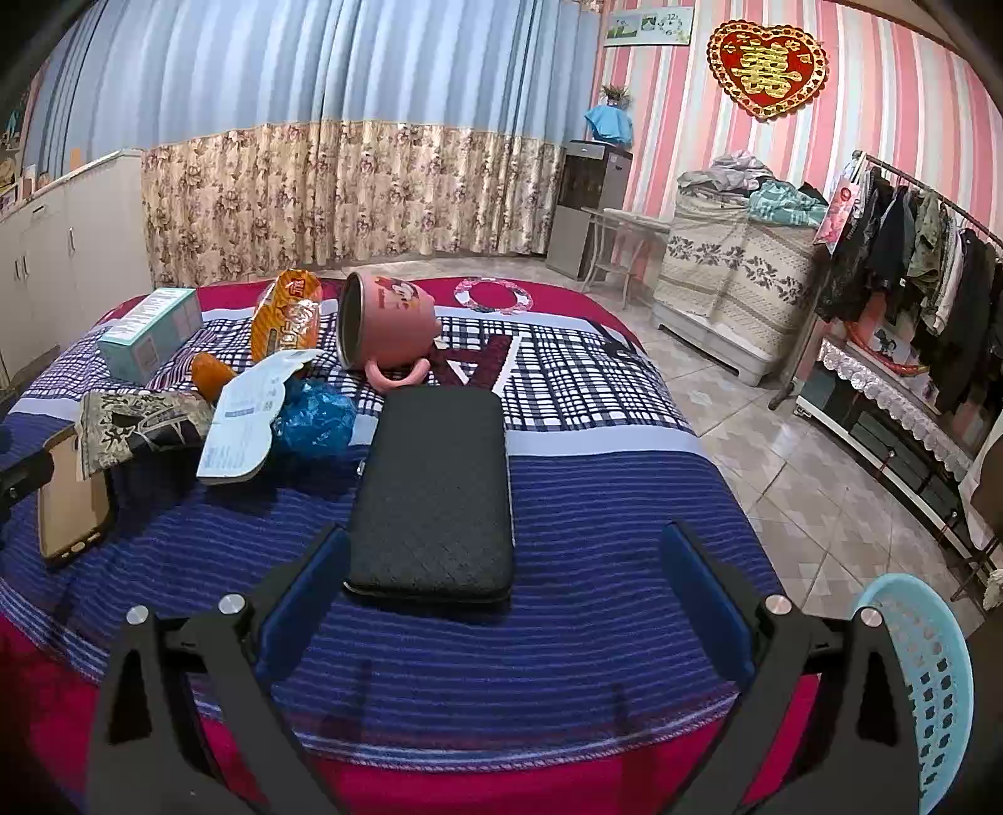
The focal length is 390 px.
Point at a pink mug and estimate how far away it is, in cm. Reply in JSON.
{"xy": [386, 323], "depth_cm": 26.8}
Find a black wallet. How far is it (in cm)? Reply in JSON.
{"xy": [433, 489], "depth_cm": 19.5}
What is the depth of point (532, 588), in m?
0.172
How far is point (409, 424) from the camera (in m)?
0.233
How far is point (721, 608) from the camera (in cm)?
7.1
